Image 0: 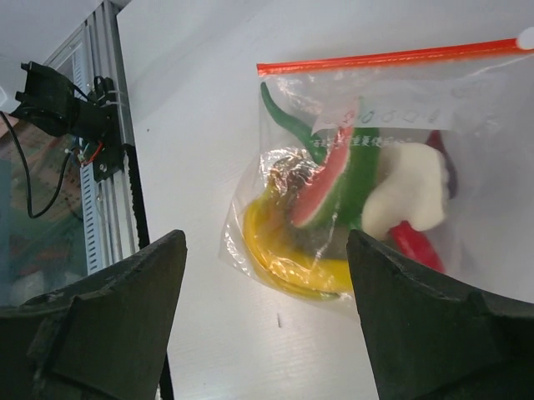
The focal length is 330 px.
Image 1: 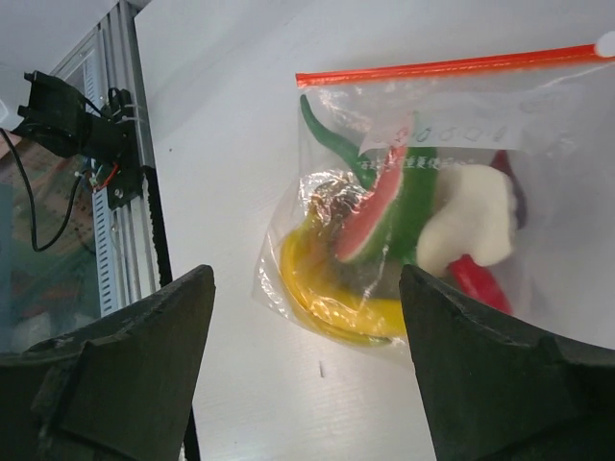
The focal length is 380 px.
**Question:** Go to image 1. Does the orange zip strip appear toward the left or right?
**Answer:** Right

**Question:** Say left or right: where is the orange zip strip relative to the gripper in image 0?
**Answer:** Right

